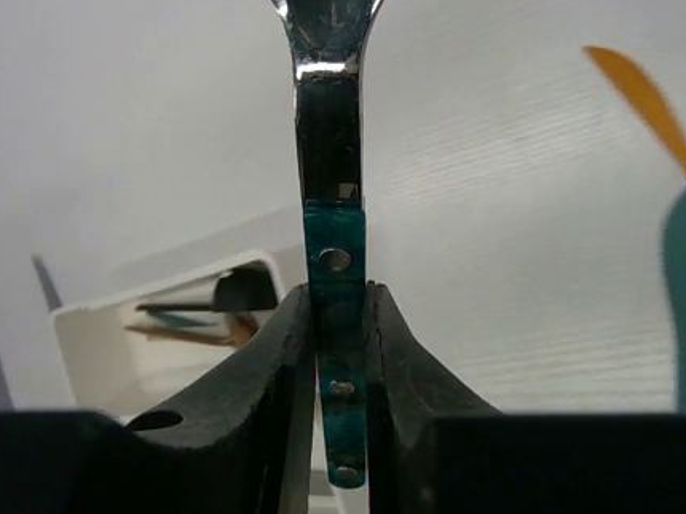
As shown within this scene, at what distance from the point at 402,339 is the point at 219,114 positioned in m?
0.372

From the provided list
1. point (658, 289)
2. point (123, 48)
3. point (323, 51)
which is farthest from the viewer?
point (123, 48)

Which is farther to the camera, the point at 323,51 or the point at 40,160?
the point at 40,160

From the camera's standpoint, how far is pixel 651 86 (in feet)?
0.909

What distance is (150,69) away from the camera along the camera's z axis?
0.483 m

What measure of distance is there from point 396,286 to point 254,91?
16.3 centimetres

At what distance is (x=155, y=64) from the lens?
0.478m

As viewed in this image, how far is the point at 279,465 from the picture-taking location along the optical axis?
0.080 m

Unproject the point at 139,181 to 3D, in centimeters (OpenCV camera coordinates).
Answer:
(-16.5, -6.2, 51.5)

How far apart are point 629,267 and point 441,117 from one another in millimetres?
126

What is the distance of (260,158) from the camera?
16.98 inches

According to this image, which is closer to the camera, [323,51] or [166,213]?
[323,51]

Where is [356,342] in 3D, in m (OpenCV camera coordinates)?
(0.003, 0.018, 0.134)

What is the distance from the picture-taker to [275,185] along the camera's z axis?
428 mm

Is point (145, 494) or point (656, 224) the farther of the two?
point (656, 224)

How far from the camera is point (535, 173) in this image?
31.8 centimetres

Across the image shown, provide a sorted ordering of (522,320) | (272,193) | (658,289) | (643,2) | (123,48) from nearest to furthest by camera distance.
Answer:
1. (643,2)
2. (658,289)
3. (522,320)
4. (272,193)
5. (123,48)

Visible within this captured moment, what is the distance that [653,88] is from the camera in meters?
0.277

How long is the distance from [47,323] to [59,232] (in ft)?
0.348

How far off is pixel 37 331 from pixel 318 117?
64.8cm

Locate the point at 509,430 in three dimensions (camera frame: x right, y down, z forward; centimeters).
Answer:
(0.9, 0.9, 3.4)

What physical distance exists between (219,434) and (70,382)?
0.511 meters

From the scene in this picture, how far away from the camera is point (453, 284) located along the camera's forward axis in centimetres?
36.0
